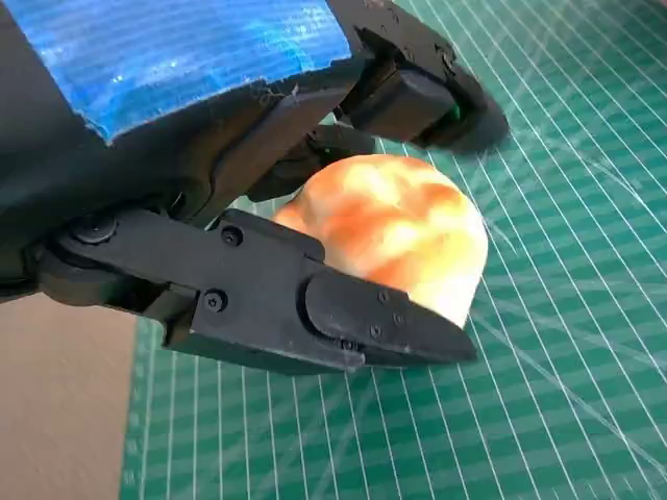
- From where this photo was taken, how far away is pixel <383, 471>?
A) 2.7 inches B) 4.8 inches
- B) 4.8 inches
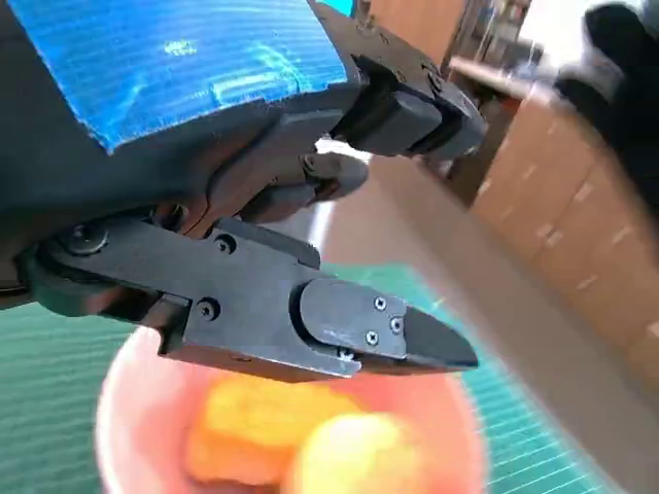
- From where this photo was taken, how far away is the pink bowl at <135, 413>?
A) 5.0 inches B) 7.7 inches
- B) 7.7 inches
